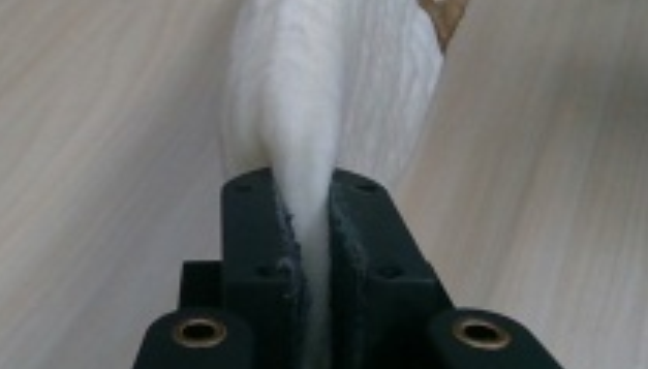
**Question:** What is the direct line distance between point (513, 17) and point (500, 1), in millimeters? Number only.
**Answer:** 15

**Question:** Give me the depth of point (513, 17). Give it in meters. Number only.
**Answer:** 0.433

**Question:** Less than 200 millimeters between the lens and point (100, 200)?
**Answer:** no

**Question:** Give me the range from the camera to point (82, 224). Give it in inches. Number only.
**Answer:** 12.1

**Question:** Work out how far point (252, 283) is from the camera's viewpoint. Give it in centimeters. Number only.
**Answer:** 7.6

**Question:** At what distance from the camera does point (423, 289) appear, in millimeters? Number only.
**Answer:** 77

